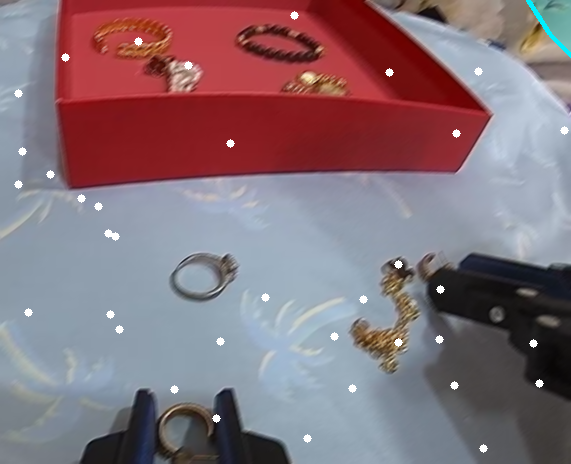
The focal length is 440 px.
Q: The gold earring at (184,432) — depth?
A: Looks like 12 cm.
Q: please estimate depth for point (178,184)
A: Close to 20 cm.
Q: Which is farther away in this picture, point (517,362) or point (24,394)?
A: Point (517,362) is further.
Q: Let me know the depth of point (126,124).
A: Depth: 17 cm.
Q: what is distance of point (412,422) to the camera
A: The depth is 14 cm.
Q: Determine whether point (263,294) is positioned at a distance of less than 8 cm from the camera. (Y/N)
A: N
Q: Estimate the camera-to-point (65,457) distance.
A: Around 10 cm.
